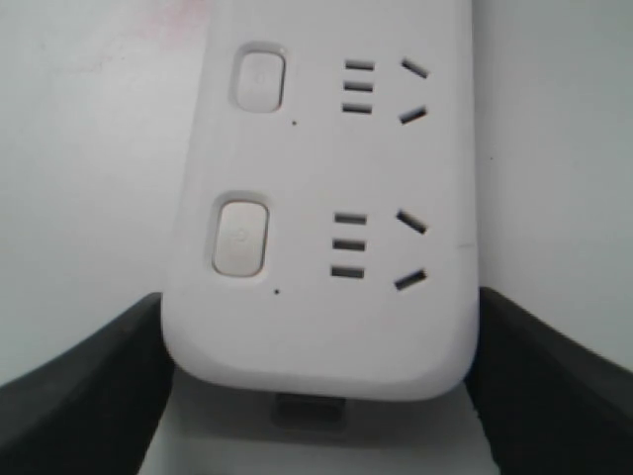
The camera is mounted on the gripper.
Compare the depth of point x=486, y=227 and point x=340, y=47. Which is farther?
Point x=486, y=227.
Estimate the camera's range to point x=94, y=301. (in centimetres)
13 cm.
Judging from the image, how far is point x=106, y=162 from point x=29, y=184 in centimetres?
2 cm.
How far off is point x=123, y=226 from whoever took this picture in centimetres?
14 cm.
